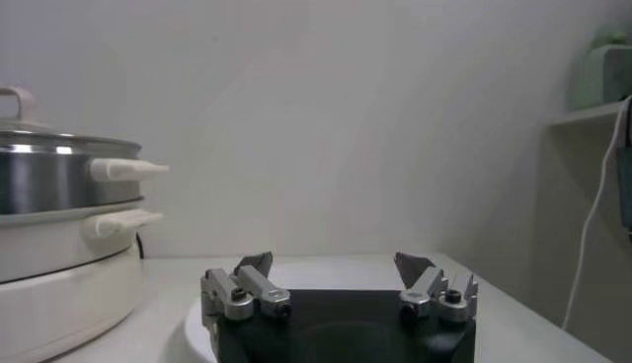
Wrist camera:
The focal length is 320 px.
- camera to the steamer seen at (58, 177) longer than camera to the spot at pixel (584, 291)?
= No
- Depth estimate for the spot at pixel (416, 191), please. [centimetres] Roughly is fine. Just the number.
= 73
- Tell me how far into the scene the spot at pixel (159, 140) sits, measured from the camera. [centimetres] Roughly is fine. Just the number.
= 68
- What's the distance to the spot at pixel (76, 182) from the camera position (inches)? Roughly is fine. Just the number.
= 13
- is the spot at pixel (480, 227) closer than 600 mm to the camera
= No
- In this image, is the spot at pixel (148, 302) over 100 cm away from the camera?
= No
